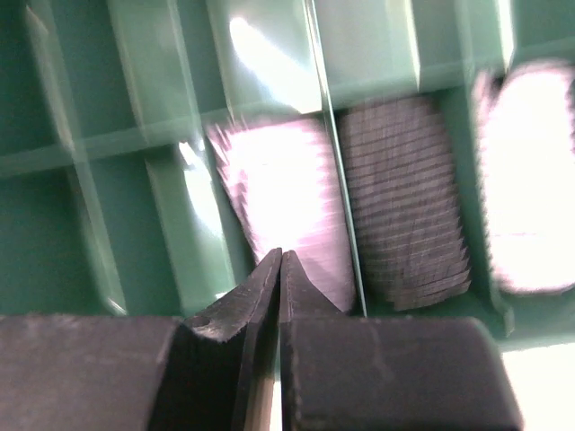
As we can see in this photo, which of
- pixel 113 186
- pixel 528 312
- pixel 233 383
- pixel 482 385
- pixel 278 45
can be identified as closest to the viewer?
pixel 482 385

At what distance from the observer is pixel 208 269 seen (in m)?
0.240

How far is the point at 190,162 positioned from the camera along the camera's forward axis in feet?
0.754

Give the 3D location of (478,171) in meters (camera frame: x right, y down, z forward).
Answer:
(0.081, -0.018, 0.154)

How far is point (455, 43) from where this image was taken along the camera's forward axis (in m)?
0.154

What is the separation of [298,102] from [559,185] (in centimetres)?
14.3

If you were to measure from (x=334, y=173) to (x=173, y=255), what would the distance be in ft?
0.438

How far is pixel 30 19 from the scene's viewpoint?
0.221m

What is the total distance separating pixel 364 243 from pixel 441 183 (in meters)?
0.046

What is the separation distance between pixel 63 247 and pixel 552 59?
0.907 feet

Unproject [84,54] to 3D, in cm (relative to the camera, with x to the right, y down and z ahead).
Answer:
(-10.6, -8.1, 17.7)

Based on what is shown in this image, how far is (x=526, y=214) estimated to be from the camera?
159mm

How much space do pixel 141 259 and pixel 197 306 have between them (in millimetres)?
59

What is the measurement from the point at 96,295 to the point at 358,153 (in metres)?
0.200

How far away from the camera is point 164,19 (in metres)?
0.217

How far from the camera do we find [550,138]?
15.5cm

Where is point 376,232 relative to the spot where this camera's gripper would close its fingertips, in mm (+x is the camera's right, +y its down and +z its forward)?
(44, -10, 16)

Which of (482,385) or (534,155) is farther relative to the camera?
(534,155)

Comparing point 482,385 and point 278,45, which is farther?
point 278,45

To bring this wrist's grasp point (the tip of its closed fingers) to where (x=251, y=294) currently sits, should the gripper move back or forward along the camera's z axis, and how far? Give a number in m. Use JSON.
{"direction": "back", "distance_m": 0.054}

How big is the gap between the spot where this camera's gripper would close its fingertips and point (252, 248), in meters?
0.033

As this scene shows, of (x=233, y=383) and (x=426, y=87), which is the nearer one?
(x=233, y=383)

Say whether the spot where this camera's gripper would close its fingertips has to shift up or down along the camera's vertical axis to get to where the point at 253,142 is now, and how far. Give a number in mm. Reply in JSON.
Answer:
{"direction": "up", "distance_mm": 51}

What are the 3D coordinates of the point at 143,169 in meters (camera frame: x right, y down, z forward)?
(-0.094, -0.028, 0.219)

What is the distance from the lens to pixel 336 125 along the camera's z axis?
0.163 metres

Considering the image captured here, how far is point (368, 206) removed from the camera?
0.165 metres

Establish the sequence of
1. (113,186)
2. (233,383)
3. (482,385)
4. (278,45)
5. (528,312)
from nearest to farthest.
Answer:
(482,385) < (233,383) < (528,312) < (113,186) < (278,45)
